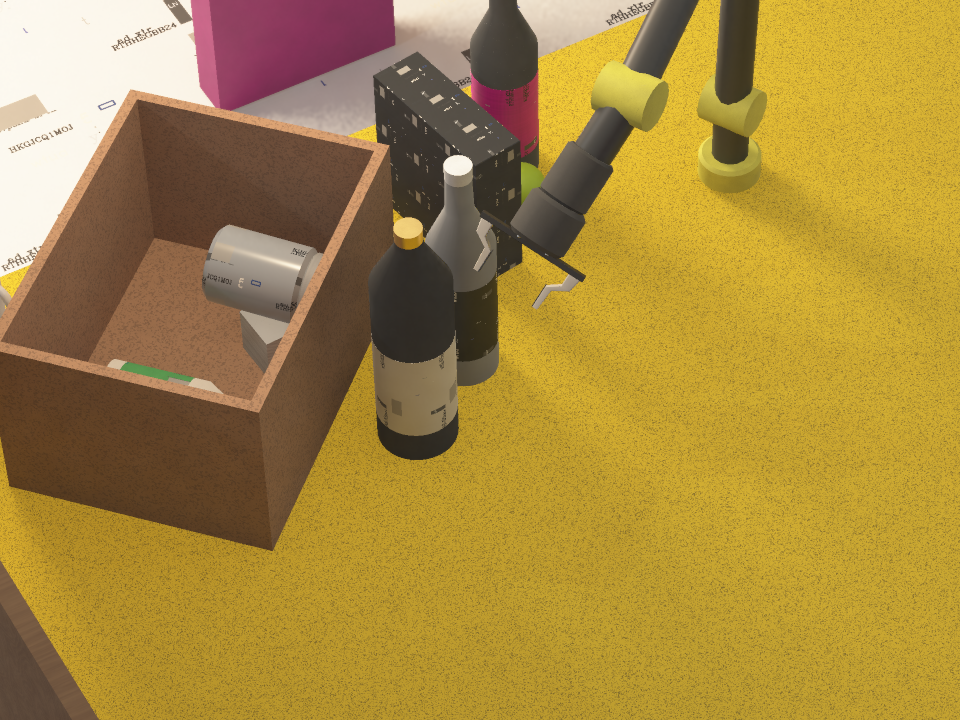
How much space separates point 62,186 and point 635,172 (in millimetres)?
1570

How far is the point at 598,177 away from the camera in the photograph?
11.735 ft

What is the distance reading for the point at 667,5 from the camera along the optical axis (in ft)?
11.85

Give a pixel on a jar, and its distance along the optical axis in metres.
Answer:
[258,272], 3.780 metres

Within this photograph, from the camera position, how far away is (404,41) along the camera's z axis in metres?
5.61

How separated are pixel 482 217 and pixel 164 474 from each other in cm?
42.8

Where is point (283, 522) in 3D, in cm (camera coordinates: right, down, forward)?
(-20.7, 17.1, 371.8)

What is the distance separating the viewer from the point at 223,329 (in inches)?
154.04

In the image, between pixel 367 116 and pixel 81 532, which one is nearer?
pixel 81 532

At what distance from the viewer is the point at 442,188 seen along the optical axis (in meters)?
3.90

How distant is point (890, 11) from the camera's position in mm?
4245

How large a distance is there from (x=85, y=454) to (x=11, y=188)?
1787 mm

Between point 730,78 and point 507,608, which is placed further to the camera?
point 730,78

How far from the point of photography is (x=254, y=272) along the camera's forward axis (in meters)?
3.78

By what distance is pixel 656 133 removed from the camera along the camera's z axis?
13.490ft

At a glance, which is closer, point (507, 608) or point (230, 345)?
point (507, 608)

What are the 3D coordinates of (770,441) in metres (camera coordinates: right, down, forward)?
(0.312, 0.087, 3.791)

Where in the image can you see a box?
(440, 132)

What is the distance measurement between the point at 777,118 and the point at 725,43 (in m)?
0.25
